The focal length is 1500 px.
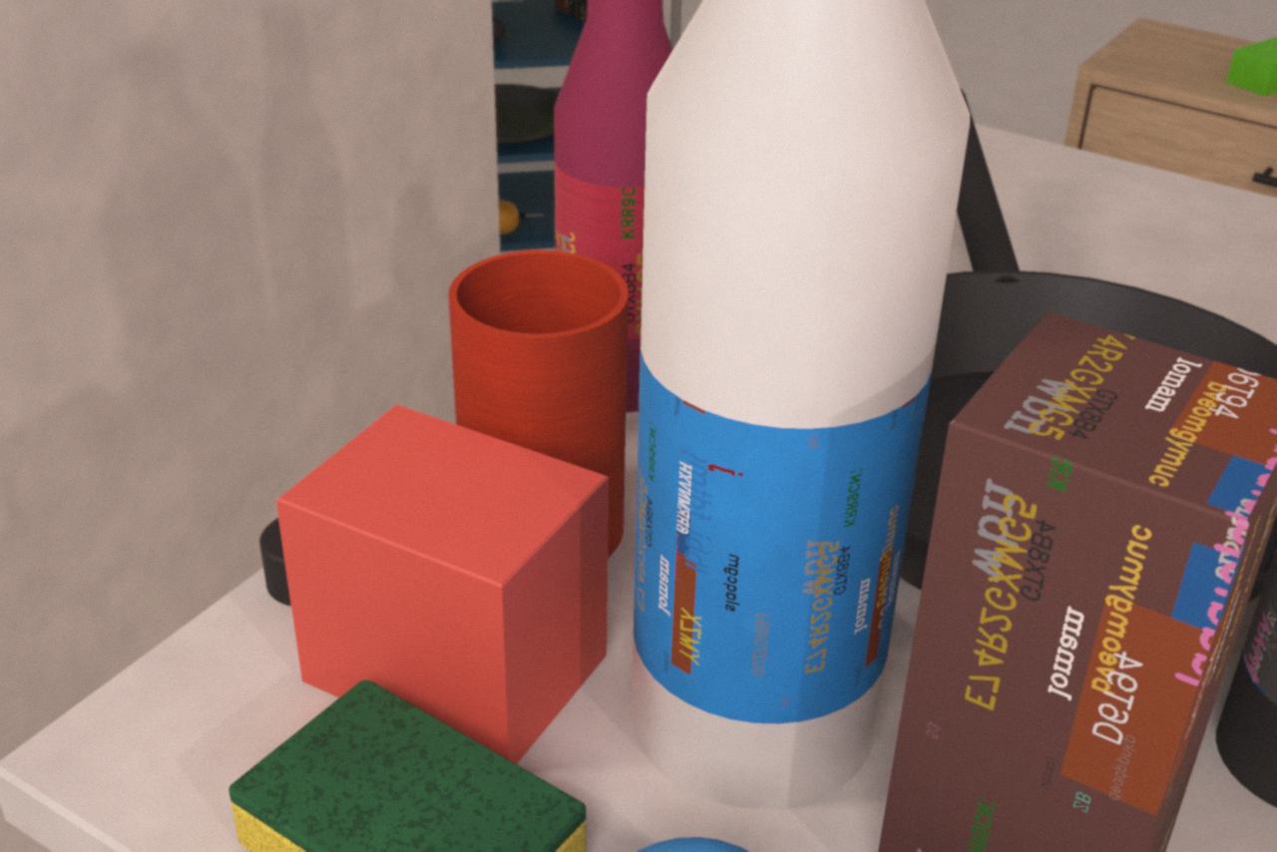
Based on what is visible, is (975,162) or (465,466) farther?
(975,162)

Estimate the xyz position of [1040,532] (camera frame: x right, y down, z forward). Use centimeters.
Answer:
(10.1, 2.7, 37.6)

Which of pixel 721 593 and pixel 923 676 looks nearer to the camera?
pixel 923 676

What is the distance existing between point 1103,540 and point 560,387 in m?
0.237

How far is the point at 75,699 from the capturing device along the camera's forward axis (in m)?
1.046

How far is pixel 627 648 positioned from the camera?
0.568m

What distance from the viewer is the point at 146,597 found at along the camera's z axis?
1.073m

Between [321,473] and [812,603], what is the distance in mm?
176

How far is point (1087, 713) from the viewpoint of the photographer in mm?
394

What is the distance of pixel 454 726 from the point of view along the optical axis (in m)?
0.516

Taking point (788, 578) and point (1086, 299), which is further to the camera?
point (1086, 299)

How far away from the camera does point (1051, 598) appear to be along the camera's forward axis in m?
0.383

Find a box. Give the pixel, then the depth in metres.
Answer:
[450, 576], 0.477 metres

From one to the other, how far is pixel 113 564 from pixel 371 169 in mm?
345

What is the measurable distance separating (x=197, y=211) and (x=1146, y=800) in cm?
77.3

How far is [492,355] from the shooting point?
21.48 inches

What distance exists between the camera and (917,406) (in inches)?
17.21

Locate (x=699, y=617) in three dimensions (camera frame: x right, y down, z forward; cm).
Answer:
(1.9, 5.9, 46.6)
